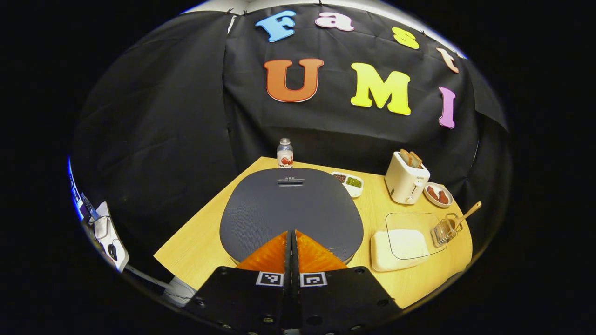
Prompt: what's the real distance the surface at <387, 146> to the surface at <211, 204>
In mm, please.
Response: 841 millimeters

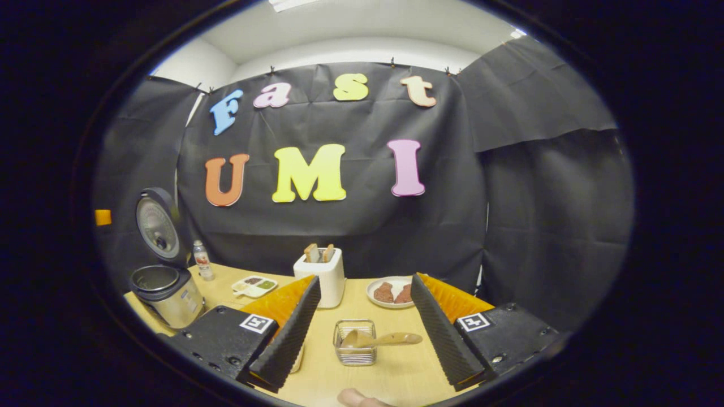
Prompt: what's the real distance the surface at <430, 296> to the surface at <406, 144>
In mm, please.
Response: 829 millimeters

